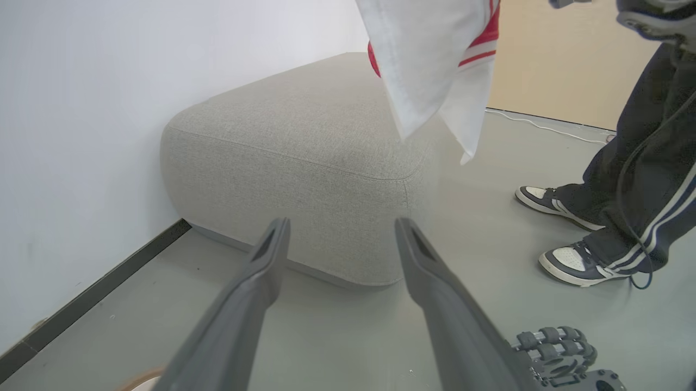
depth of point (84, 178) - 470 mm
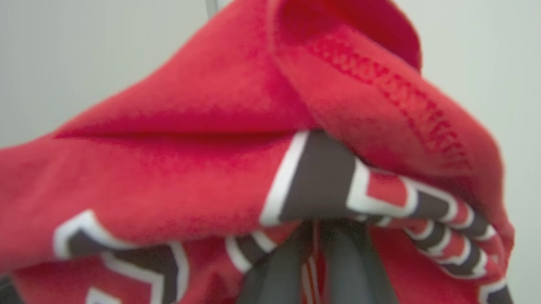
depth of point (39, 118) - 583 mm
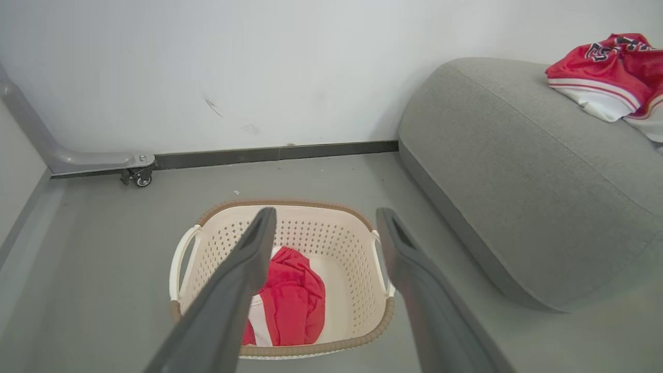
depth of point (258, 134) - 674 mm
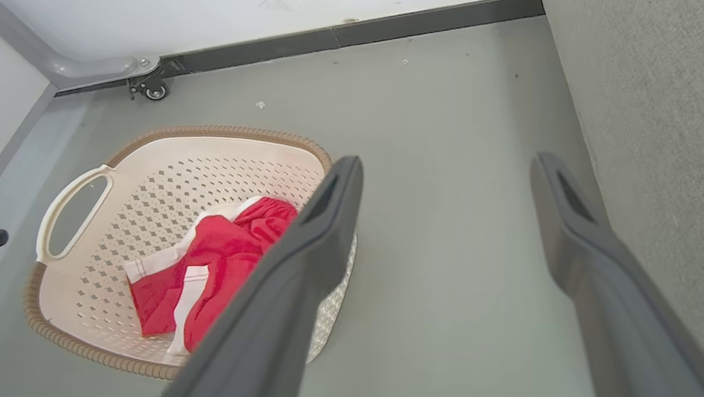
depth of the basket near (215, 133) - 498 mm
